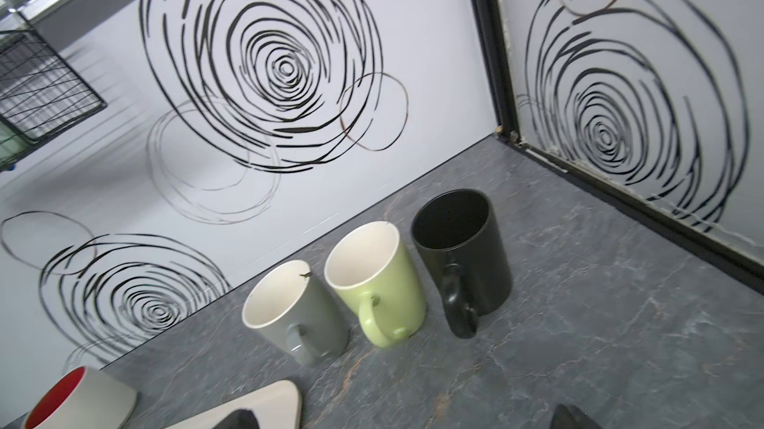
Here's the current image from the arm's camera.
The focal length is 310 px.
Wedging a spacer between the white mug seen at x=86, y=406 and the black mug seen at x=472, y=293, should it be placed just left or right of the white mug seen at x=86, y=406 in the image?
right
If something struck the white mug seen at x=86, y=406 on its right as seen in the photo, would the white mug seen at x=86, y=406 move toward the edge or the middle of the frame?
the edge
